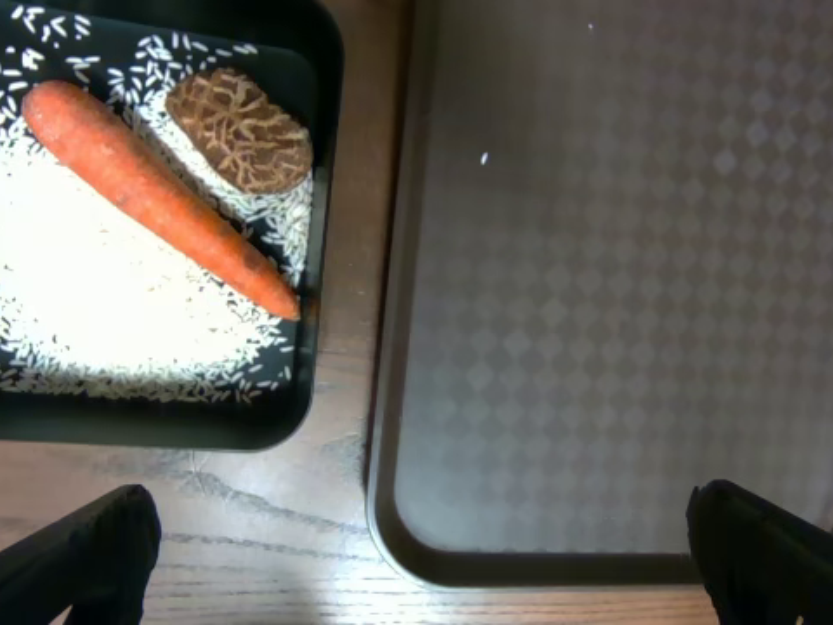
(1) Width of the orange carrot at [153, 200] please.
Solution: 0.024 m.
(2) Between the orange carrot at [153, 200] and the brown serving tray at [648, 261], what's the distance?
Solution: 0.240 m.
